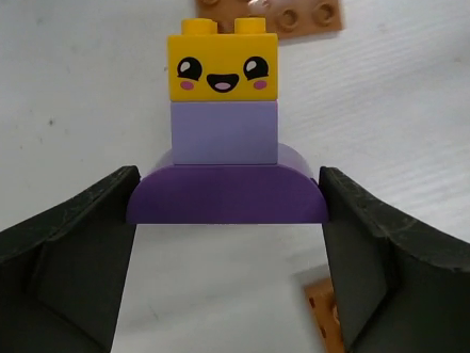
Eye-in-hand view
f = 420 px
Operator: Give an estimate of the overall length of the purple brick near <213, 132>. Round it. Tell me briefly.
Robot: The real-world length of the purple brick near <213, 132> comes to approximately 0.03 metres.
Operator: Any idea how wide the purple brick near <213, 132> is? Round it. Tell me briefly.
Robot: Edge to edge, the purple brick near <213, 132> spans 0.02 metres.
